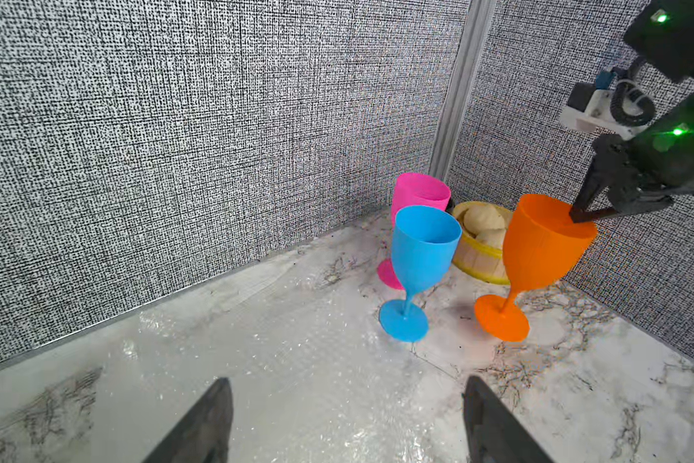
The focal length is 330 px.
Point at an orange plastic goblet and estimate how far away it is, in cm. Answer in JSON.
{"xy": [546, 242], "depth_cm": 36.4}
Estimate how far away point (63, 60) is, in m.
0.337
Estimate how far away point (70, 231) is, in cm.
40.6
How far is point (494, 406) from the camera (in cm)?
8.0
